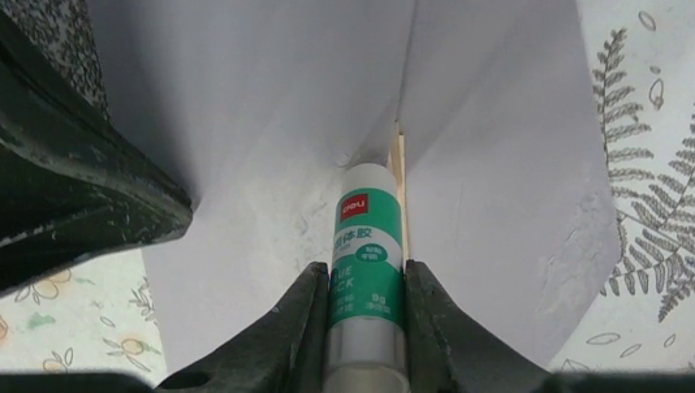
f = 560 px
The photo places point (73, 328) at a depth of 8.7 in.
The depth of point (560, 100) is 6.6 in.
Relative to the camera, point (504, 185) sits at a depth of 7.2 in.
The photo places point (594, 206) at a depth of 7.3 in.
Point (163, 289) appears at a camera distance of 8.2 in.
